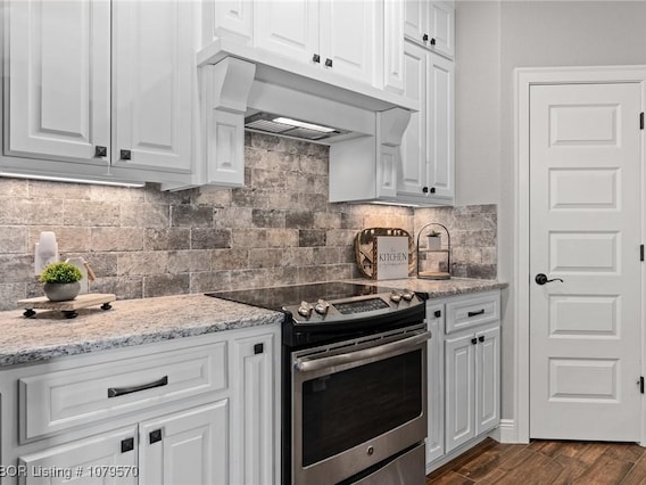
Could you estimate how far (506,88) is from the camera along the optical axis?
303 centimetres

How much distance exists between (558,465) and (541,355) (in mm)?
640

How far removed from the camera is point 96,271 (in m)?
2.01

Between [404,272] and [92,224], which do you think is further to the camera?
[404,272]

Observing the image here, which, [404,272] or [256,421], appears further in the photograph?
[404,272]

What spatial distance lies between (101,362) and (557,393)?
2745mm

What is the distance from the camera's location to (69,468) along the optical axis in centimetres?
132

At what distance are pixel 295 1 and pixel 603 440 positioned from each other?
313 centimetres

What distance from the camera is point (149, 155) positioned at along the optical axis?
6.05 ft

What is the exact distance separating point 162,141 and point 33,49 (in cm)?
51

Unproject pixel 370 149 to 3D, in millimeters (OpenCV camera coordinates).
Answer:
(272, -534, 2678)

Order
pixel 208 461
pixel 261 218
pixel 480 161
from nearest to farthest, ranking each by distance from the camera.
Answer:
pixel 208 461 < pixel 261 218 < pixel 480 161

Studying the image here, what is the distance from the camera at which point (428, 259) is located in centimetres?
335

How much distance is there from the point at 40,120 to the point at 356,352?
4.74 feet

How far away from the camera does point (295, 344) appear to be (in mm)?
1775

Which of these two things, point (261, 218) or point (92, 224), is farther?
point (261, 218)

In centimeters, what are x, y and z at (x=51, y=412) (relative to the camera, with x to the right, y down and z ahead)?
(-75, 47, 129)

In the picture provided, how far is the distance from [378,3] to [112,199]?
1784 mm

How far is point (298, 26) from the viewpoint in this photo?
7.42ft

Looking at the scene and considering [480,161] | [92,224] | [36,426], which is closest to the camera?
[36,426]

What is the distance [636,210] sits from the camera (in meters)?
2.88

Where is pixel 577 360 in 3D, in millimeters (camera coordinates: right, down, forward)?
(1617, 748, 2951)

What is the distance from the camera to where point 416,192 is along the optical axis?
2954 millimetres
